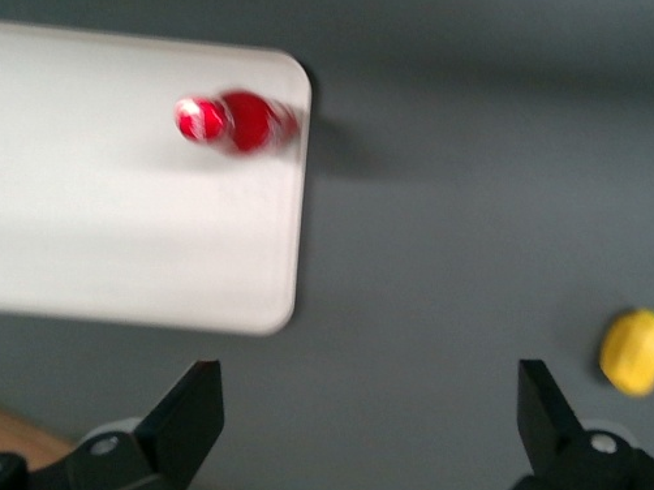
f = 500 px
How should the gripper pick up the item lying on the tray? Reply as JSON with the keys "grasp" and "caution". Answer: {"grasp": "Close the jaws gently around the middle of its body", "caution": "It is rounded and may roll, so avoid nudging it before gripping"}
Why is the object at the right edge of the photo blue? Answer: It isn't blue; the object at the right edge is yellow.
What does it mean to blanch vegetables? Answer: Boil briefly, then cool in ice water.
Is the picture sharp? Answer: No, the picture is rather blurry, with soft edges on the objects.
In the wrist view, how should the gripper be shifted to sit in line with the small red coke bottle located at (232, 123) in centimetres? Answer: The gripper is lined up with the small red coke bottle located at (232, 123) once it moves 10.0 centimeters left and 7.9 centimeters up.
